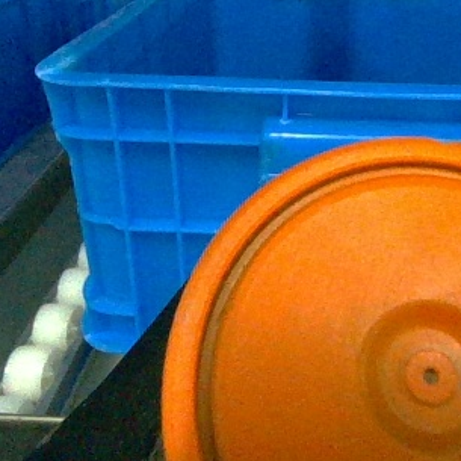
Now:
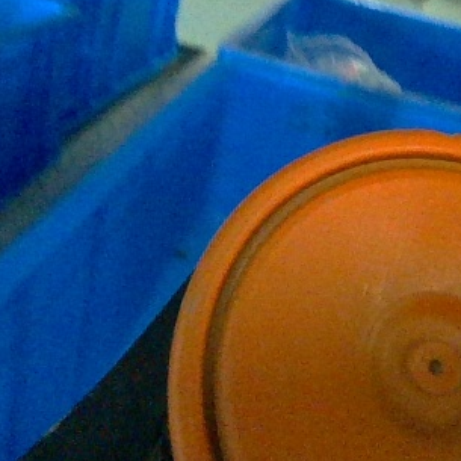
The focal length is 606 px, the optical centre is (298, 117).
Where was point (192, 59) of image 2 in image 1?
hidden
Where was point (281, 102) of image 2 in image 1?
out of view
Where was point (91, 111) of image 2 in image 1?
hidden
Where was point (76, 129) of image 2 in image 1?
hidden
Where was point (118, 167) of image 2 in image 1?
[145, 1]
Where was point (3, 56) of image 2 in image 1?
out of view
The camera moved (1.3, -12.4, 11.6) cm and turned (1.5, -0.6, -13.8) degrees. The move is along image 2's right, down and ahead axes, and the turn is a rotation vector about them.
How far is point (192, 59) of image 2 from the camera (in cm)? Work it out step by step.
Same point in image 1: hidden, so can't triangulate
Depth: about 99.7 cm
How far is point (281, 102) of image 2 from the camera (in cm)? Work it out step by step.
Same point in image 1: out of view, so can't triangulate
Depth: about 54.8 cm
